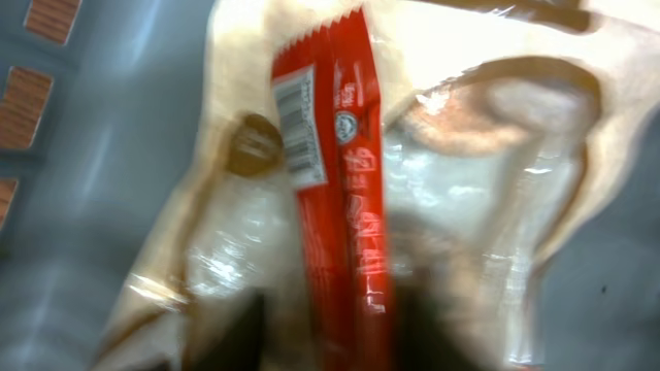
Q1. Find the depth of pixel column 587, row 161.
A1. Around 11.1 centimetres.

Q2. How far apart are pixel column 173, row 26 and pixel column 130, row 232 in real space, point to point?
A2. Around 7.8 centimetres.

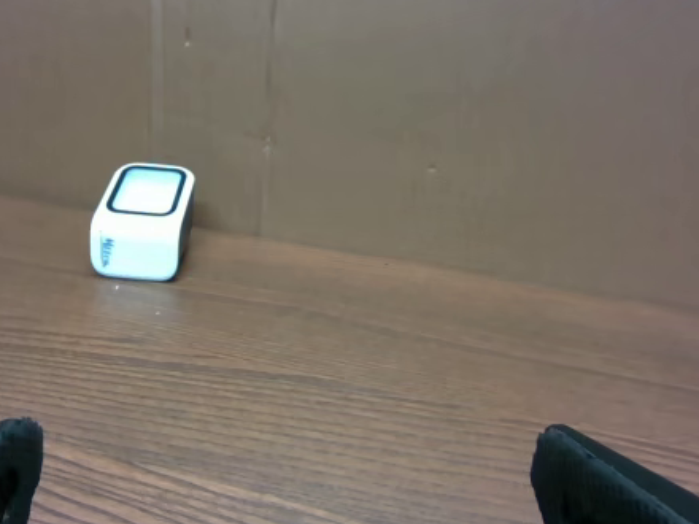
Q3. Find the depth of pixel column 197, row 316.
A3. Around 45.8 centimetres.

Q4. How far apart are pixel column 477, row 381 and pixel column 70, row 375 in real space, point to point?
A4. Around 31.6 centimetres.

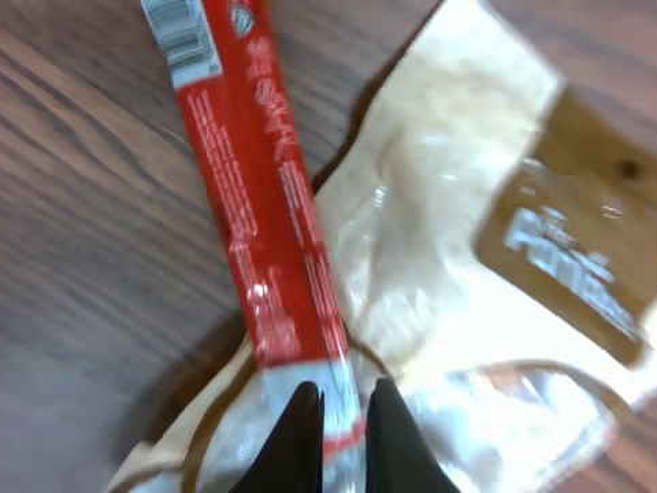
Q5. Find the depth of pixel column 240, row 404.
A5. Around 13.3 centimetres.

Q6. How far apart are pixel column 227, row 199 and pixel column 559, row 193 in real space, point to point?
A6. Around 9.6 centimetres.

